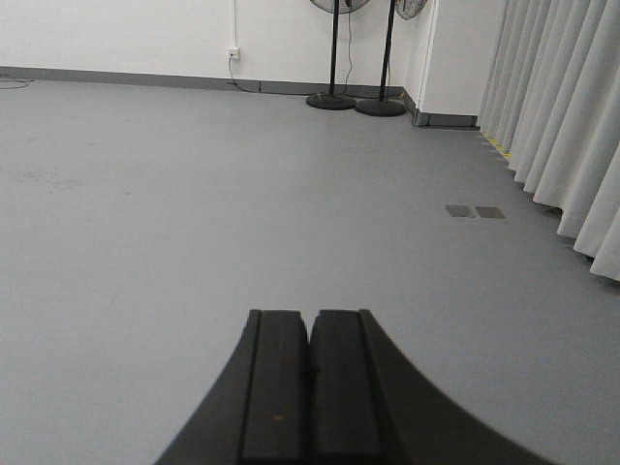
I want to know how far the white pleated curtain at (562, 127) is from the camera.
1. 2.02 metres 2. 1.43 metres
1. 2.02 metres
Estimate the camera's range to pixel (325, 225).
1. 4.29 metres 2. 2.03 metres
2. 2.03 metres
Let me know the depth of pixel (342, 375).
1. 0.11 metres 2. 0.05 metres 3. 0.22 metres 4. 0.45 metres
1. 0.11 metres
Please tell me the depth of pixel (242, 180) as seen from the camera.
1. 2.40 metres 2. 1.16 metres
1. 2.40 metres
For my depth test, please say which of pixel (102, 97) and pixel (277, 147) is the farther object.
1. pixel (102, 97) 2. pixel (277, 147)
1. pixel (102, 97)
